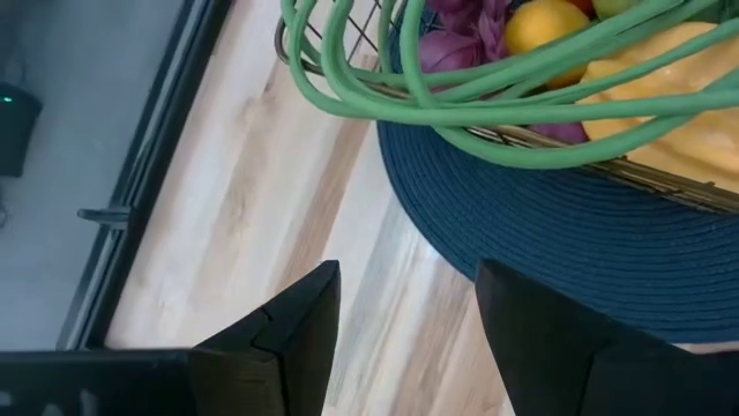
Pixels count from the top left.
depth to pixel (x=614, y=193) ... 252 millimetres
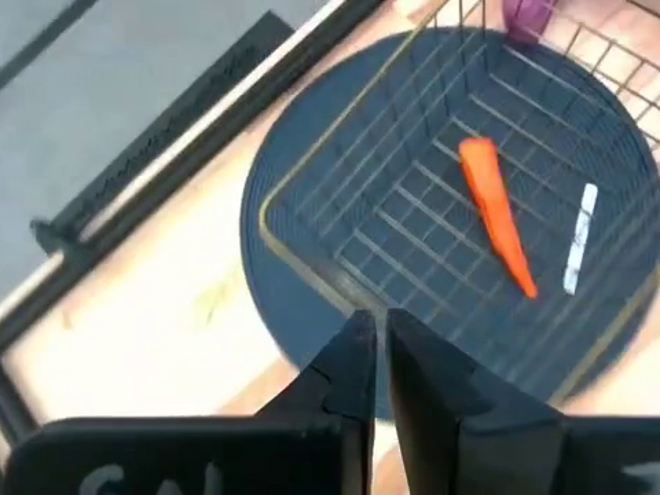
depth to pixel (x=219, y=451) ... 36 millimetres
